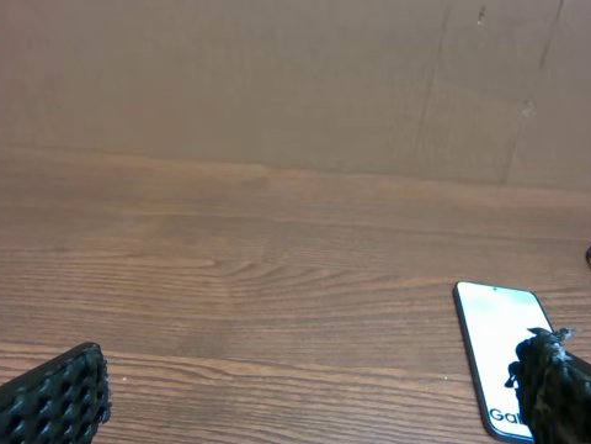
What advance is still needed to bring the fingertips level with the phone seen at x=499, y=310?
The phone seen at x=499, y=310 is 21.6 centimeters ahead.
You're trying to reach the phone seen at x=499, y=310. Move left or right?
Right, as far as I can tell.
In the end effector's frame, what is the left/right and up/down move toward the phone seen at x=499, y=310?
The gripper should go 17.7 centimeters right and 15.5 centimeters down.
